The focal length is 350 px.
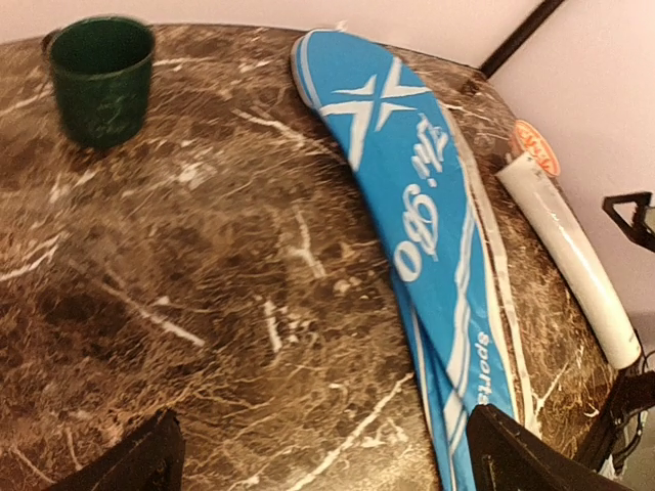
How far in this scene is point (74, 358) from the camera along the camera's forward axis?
0.609ft

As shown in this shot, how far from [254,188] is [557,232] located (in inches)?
16.83

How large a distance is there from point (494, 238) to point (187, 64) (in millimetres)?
426

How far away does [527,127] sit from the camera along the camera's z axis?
0.522 metres

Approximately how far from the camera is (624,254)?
574mm

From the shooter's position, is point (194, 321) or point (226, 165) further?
point (226, 165)

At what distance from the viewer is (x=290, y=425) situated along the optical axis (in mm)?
227

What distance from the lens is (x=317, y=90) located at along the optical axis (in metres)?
0.361

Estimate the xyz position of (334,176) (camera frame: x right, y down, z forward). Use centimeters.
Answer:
(1.5, -7.0, 34.5)

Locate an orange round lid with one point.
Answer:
[534,150]

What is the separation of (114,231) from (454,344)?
0.944 ft

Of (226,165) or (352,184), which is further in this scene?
(352,184)

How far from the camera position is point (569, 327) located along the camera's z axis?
0.418m

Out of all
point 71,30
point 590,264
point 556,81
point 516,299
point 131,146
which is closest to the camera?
point 71,30

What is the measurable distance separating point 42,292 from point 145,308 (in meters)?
0.080

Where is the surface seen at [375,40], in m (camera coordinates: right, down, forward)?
(0.104, -0.380, 0.565)

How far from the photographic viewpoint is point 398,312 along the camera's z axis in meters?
0.305

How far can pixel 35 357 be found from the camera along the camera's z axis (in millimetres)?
173
